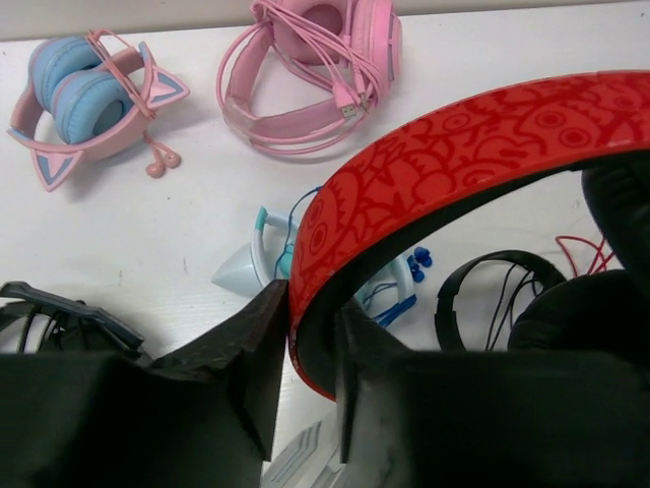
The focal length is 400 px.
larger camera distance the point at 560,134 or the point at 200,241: the point at 200,241
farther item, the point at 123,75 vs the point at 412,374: the point at 123,75
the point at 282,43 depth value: 45.7 centimeters
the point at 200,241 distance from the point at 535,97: 37.5 centimeters
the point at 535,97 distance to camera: 8.4 centimeters
